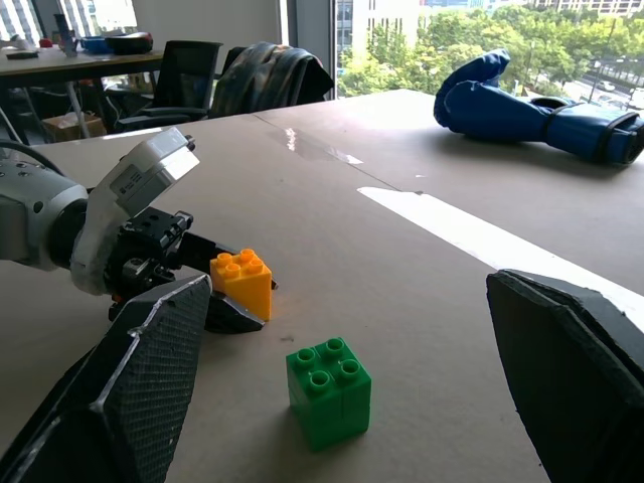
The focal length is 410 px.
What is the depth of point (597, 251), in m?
0.325
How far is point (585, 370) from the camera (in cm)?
6.5
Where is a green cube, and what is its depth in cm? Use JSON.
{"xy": [328, 390], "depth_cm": 17.6}
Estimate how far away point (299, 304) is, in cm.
28.2
